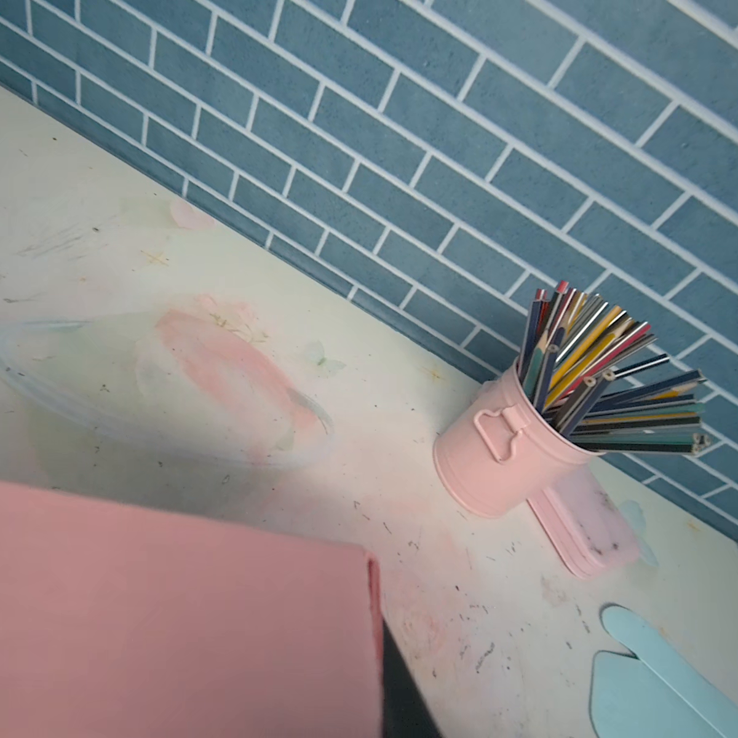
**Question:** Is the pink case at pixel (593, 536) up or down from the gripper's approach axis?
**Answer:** down

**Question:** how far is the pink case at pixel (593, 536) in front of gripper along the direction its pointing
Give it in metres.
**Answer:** 0.225 metres

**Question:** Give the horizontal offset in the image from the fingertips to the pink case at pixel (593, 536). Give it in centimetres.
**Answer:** 26.5 centimetres to the right

